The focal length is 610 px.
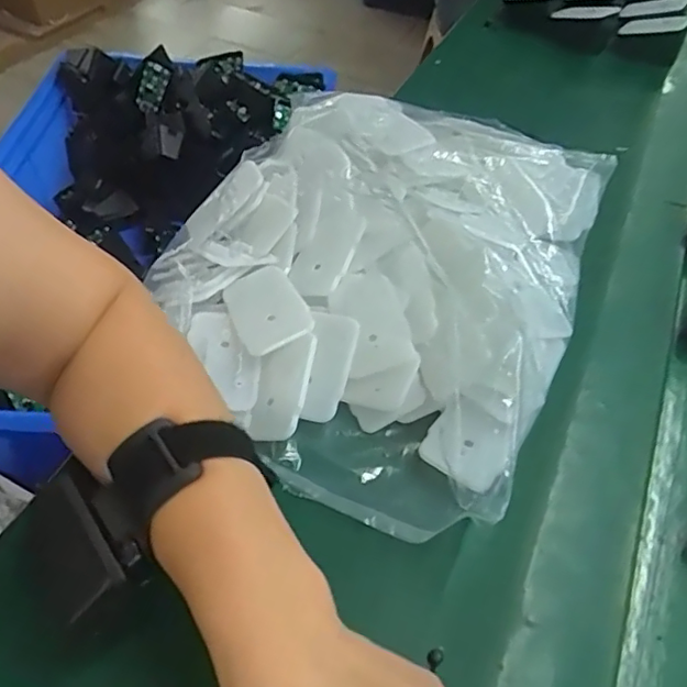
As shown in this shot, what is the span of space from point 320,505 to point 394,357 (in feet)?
0.315

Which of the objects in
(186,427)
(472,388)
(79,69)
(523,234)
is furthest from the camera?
(79,69)

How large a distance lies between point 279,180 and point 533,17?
440mm

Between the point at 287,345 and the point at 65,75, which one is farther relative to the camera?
the point at 65,75

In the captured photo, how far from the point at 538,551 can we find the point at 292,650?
15.6 cm

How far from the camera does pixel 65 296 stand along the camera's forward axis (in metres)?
0.274

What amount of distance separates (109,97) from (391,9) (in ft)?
4.740

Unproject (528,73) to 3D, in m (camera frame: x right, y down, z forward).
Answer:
(0.237, -0.347, 0.797)

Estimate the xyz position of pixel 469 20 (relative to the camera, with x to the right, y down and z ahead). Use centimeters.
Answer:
(16.0, -41.0, 78.7)

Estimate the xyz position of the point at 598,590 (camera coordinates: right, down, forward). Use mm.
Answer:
(127, 123, 306)

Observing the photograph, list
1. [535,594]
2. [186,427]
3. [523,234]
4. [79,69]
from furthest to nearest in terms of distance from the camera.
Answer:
[79,69]
[523,234]
[535,594]
[186,427]

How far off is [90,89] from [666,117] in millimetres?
688

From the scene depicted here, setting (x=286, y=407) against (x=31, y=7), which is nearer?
(x=286, y=407)

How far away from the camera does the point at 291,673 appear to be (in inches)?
8.15

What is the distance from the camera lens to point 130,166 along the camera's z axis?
83.4 centimetres

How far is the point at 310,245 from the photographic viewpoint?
412 mm

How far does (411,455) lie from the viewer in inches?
13.71

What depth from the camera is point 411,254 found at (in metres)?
0.389

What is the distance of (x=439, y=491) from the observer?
12.92 inches

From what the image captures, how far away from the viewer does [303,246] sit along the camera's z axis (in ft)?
1.366

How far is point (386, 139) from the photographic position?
1.496 feet

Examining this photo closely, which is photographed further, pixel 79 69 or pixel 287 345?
pixel 79 69

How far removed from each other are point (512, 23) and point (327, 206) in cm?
47.1
